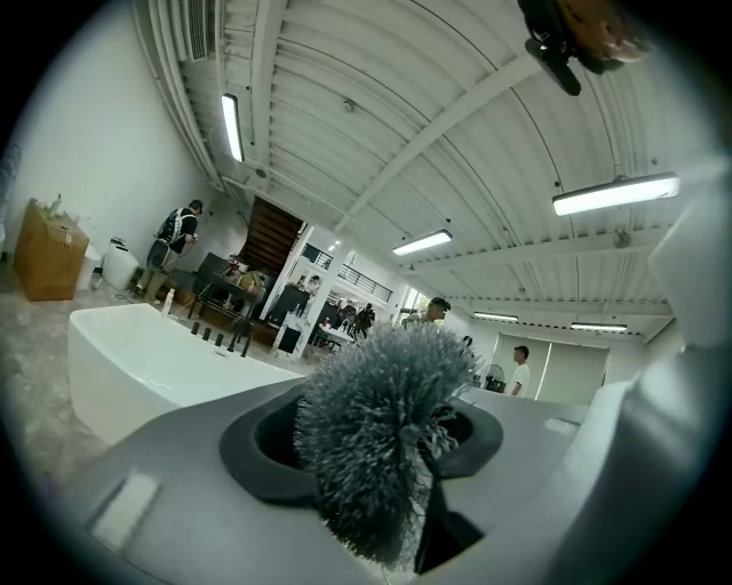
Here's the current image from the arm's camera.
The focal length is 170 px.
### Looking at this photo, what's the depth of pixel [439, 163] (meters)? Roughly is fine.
1.53 meters

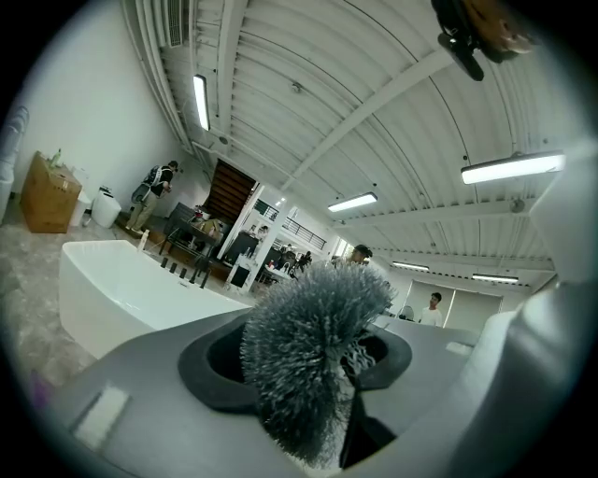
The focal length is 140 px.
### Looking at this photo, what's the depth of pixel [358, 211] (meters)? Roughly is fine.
3.32 meters

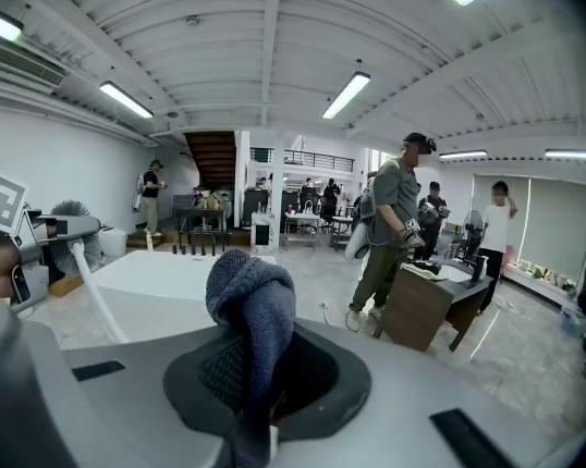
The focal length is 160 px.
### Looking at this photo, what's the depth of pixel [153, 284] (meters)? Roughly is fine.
0.82 meters

